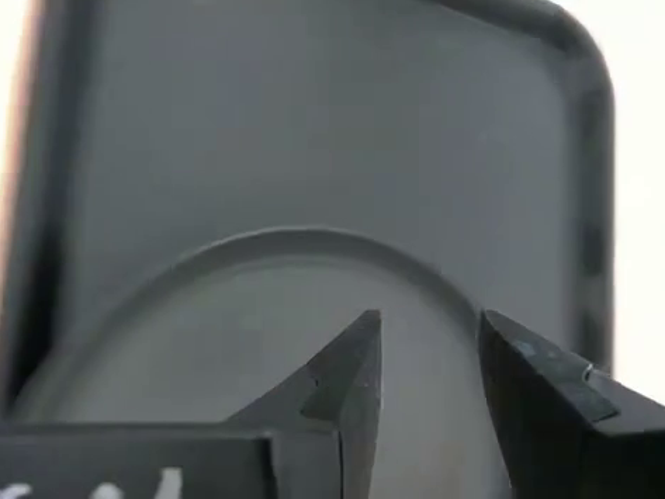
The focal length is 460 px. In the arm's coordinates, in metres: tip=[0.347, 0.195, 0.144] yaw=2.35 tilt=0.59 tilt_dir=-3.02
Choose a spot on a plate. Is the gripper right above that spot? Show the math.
Plate: at (272, 294)
Where the gripper would land: (306, 307)
Offset right in the picture ~ -0.020 m
Offset up in the picture ~ 0.007 m
Picture right, in the arm's axes = (cos(yaw), sin(yaw)) = (cos(2.35), sin(2.35)) = (-0.703, 0.711)
Picture up, in the arm's axes = (-sin(yaw), cos(yaw)) = (-0.711, -0.703)
Move = offset right * picture right + offset up * picture up = -0.020 * (-0.703, 0.711) + 0.007 * (-0.711, -0.703) = (0.009, -0.019) m
New position = tip + move = (0.347, 0.195) + (0.009, -0.019) = (0.356, 0.176) m
Distance to move = sqrt(0.009**2 + (-0.019)**2) = 0.021 m
Lined up (within 0.02 m)? 0.021 >= 0.02, so no
